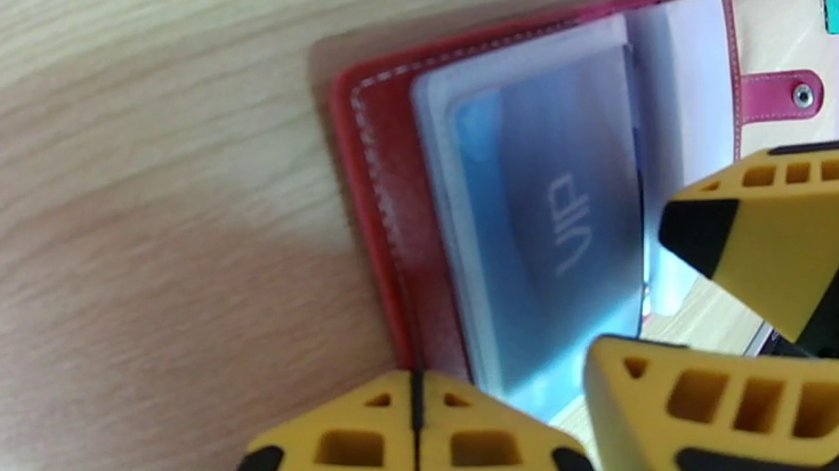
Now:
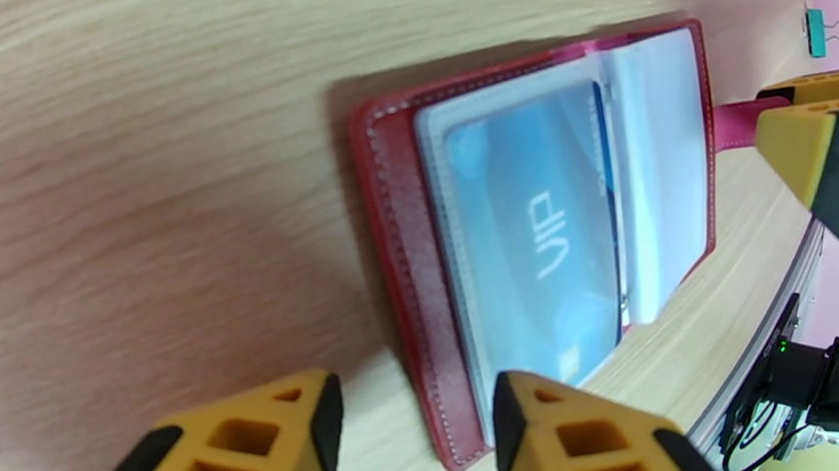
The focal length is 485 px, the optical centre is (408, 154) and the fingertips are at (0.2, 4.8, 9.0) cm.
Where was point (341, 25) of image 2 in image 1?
out of view
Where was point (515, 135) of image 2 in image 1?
[533, 106]
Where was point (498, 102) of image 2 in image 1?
[514, 66]
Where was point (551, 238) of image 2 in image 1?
[573, 228]
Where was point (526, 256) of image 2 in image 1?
[544, 250]
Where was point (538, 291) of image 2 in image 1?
[555, 289]
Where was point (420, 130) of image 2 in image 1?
[419, 101]
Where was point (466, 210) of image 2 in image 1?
[474, 199]
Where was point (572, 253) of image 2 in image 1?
[595, 243]
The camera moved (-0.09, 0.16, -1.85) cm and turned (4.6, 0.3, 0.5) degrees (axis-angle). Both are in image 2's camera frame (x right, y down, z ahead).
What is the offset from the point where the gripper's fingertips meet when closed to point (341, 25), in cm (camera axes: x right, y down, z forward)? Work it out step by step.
Same point in image 1: out of view, so can't triangulate
Depth ≈ 9.3 cm
Right of the camera = (x - centre x) * depth / focal length = (341 - 408) * 9.3 / 485 = -1.3 cm
Down from the camera = (y - centre y) * depth / focal length = (25 - 154) * 9.3 / 485 = -2.5 cm
From the fingertips = (right, down, depth) - fingertips = (-1.3, -2.5, 9.3) - (0.2, 4.8, 9.0) = (-1.5, -7.3, 0.3) cm
If I closed now, would that point be between the fingertips? no
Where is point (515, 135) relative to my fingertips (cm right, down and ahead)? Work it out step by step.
Same point in image 1: (533, 106)
Lens distortion: small, but the parallax is too slight for a reliable depth
Depth ≈ 10.4 cm
Right of the camera = (x - centre x) * depth / focal length = (515 - 408) * 10.4 / 485 = 2.3 cm
Down from the camera = (y - centre y) * depth / focal length = (135 - 154) * 10.4 / 485 = -0.4 cm
From the fingertips = (right, down, depth) - fingertips = (2.3, -0.4, 10.4) - (0.2, 4.8, 9.0) = (2.1, -5.2, 1.4) cm
If I closed now, would that point be between the fingertips? no
